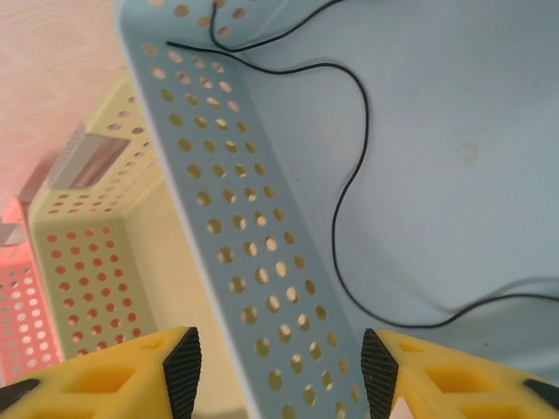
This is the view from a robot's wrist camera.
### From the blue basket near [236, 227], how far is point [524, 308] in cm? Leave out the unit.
13.5

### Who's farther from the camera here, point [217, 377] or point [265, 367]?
point [217, 377]

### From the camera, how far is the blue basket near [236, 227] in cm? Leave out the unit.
17.5

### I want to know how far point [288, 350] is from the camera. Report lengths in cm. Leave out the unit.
16.1

